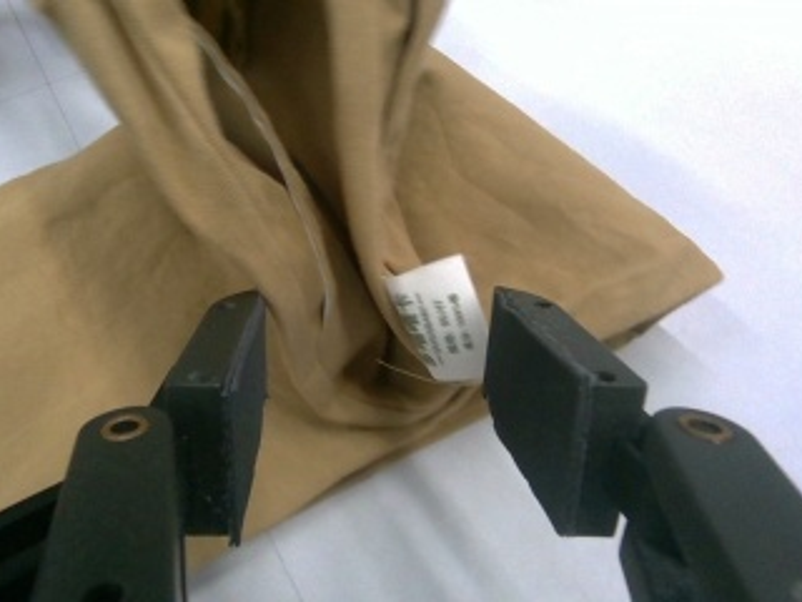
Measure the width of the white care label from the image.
About 0.6 in.
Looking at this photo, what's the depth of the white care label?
About 4.3 in.
